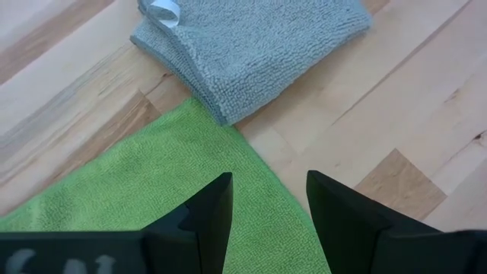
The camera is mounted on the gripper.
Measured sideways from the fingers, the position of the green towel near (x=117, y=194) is 107 millimeters left.
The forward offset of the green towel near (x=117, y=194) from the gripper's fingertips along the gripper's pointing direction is 62 millimeters.
